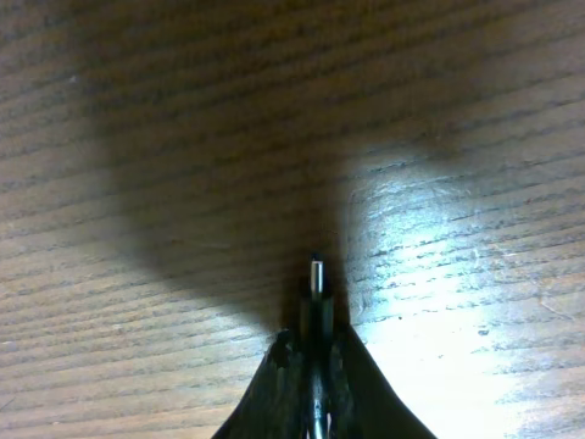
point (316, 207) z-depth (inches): 3
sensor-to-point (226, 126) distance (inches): 3
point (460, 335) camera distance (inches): 4
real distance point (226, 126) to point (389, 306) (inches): 2
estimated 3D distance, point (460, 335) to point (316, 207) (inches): 2
